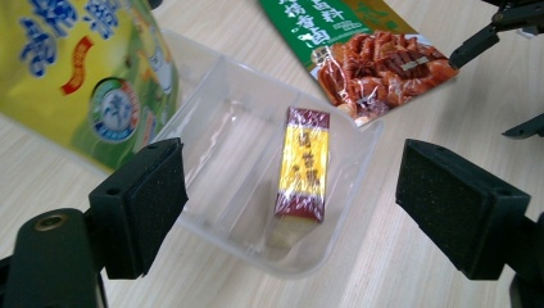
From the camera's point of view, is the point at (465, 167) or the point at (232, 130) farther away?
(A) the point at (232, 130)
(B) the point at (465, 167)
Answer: (A)
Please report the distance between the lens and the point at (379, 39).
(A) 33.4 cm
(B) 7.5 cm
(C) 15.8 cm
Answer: (A)
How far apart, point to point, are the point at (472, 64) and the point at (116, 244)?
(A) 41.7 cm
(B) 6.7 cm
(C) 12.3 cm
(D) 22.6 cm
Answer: (A)
